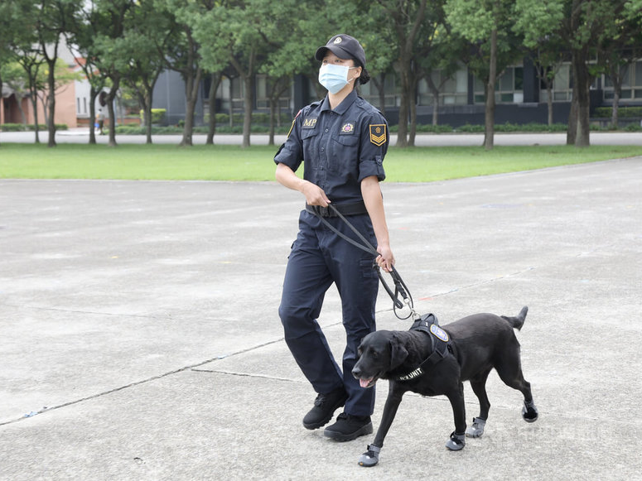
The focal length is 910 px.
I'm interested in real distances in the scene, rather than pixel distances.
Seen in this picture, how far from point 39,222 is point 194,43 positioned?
3490 cm

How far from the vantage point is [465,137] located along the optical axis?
53130 mm

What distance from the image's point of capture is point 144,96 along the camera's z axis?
223ft

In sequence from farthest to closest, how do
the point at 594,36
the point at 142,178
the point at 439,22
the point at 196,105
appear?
the point at 196,105, the point at 439,22, the point at 594,36, the point at 142,178

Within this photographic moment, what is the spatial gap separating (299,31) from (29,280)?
33.1m

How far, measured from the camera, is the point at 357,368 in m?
3.90

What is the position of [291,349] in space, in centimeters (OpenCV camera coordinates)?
(-15, 56, 468)

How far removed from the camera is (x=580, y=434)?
4.58 metres

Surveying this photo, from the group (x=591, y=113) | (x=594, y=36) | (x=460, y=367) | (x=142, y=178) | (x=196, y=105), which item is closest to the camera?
(x=460, y=367)

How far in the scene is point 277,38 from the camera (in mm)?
40569

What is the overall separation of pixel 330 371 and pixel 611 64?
5312cm

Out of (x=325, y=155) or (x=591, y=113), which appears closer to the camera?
(x=325, y=155)

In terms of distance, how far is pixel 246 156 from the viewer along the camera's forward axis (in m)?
34.6

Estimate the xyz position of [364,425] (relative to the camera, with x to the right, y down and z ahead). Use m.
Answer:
(0.22, 0.94, 4.64)

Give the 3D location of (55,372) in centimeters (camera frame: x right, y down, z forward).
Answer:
(-172, 85, 590)

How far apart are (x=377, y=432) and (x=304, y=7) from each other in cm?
3780

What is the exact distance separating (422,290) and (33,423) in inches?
171

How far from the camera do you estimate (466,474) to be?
408 cm

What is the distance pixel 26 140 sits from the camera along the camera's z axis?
64.0m

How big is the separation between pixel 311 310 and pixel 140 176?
21090mm

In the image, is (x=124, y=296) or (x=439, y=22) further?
(x=439, y=22)

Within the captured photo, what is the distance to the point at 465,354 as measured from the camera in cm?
423
